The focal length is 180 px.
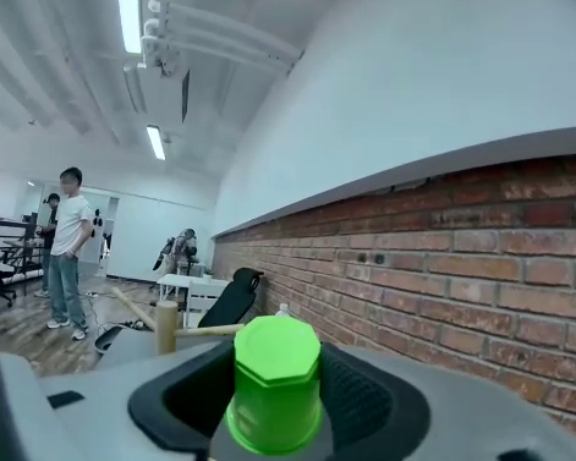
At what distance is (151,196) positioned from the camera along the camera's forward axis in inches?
158.18

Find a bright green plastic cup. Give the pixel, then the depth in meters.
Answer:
(276, 384), 0.071 meters

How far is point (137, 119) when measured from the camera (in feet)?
9.40

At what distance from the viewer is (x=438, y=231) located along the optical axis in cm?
42.9

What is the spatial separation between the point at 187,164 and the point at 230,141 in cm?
191.4

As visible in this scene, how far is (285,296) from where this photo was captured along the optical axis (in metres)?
1.04

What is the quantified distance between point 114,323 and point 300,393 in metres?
2.90

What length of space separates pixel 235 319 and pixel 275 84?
2315 millimetres

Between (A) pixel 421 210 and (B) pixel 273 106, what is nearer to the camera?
(A) pixel 421 210

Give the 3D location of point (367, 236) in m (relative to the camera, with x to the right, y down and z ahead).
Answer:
(0.287, 0.018, 0.642)

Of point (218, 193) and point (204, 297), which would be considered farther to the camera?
point (218, 193)

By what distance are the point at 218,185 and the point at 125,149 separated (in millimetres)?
2776

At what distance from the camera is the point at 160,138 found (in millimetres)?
2796

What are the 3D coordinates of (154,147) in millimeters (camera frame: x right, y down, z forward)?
(-2594, -1723, 3034)

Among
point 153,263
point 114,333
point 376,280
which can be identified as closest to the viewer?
point 376,280

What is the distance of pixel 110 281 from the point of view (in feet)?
10.24

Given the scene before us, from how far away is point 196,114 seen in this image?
261.3 cm

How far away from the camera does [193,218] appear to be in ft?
14.68
